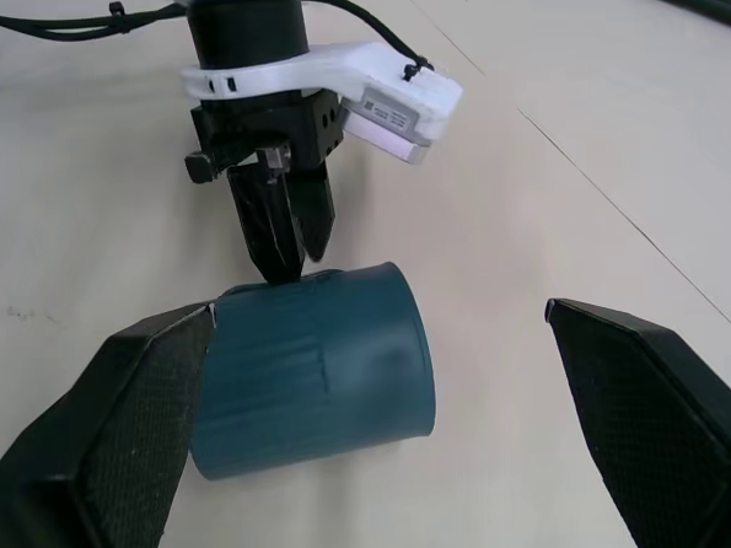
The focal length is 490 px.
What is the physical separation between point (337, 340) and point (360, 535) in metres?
0.086

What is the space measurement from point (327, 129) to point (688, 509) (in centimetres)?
17.7

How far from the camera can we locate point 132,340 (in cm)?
7.3

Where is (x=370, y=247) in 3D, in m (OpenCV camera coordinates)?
(0.003, -0.015, 0.275)

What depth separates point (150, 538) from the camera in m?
0.069

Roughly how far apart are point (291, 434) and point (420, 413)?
48 millimetres

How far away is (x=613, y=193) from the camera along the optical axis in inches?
13.07

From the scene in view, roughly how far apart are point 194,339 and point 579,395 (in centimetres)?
7.2

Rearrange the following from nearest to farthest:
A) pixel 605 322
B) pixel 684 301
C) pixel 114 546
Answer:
pixel 114 546, pixel 605 322, pixel 684 301

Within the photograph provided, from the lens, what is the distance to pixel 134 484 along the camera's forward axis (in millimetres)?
65

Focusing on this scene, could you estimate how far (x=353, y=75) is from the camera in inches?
7.32

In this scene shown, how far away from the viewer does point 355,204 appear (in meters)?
0.290

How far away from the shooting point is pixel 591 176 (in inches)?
13.34

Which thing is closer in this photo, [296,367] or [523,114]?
[296,367]

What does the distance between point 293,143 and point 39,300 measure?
16.7 centimetres

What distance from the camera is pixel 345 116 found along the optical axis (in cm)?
20.7

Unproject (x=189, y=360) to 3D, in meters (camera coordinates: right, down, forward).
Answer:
(-0.031, 0.015, 0.087)

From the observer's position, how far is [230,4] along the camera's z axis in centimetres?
17.8

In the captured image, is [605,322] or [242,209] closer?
[605,322]

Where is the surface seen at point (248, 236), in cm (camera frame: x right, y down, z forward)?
(-5.2, -1.7, 21.7)

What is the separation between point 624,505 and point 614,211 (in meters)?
0.288

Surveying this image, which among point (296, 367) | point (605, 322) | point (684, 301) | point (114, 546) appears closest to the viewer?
point (114, 546)
